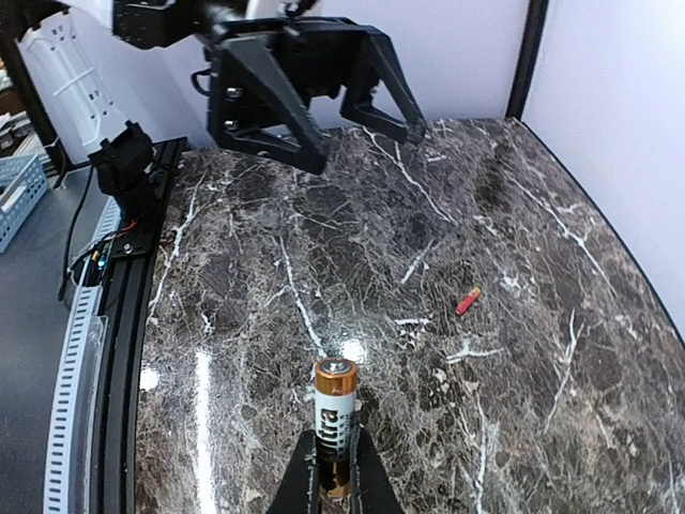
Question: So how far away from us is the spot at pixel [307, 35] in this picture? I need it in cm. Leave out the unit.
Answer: 18.3

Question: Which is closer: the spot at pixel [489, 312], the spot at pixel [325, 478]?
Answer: spot at pixel [325, 478]

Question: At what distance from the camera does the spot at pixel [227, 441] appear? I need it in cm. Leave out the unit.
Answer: 32.1

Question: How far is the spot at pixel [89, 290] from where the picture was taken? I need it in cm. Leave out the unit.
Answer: 43.7

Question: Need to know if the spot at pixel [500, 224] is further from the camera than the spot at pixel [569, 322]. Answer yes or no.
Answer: yes

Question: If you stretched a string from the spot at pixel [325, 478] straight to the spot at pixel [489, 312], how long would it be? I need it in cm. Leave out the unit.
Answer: 36.7

